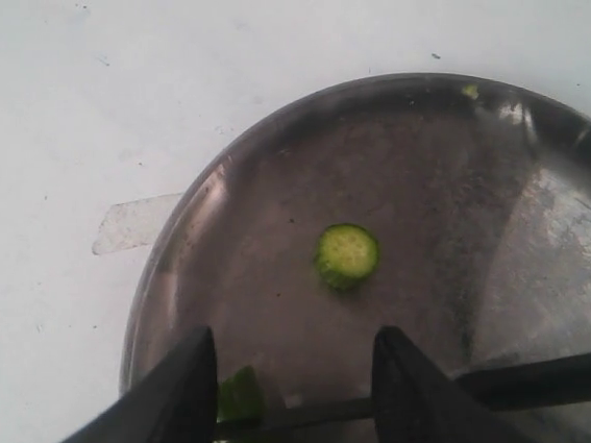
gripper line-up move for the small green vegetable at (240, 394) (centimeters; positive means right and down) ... [-2.0, 4.9]
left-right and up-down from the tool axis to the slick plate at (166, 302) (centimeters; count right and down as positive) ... [-4.8, 2.2]
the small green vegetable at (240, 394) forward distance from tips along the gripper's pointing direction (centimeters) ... 5.1
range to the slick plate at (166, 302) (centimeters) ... 19.3
